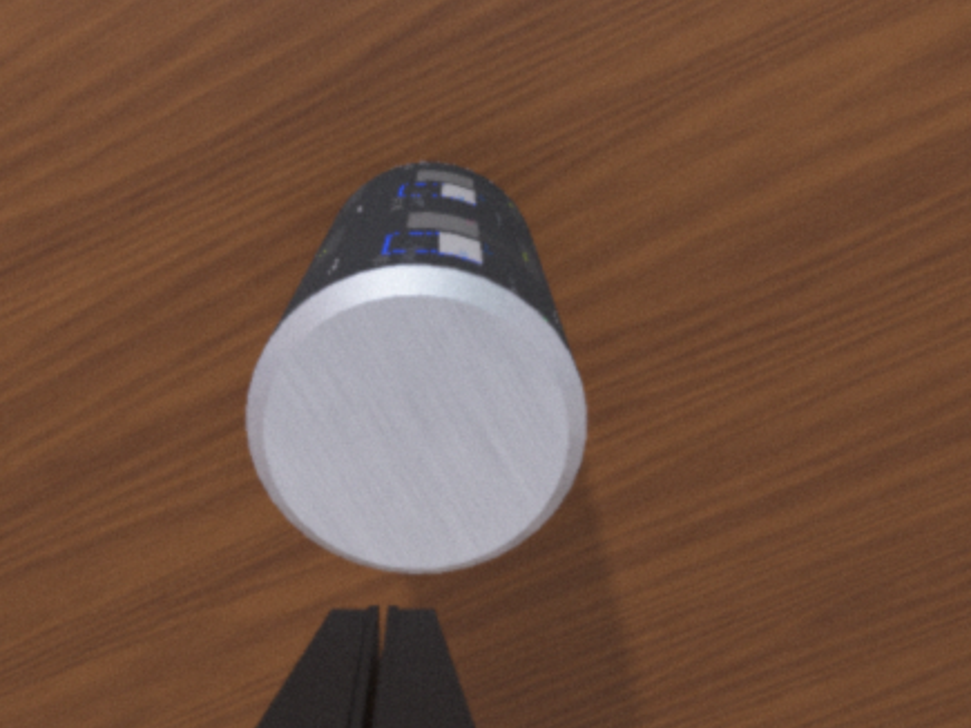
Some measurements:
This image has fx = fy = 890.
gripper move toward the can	0.2 cm right, 1.2 cm up, 5.7 cm forward
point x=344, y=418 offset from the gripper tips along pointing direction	5.7 cm
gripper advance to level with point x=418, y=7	17.9 cm
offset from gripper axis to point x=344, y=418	1.2 cm left, 0.5 cm up
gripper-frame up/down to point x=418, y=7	7.8 cm up
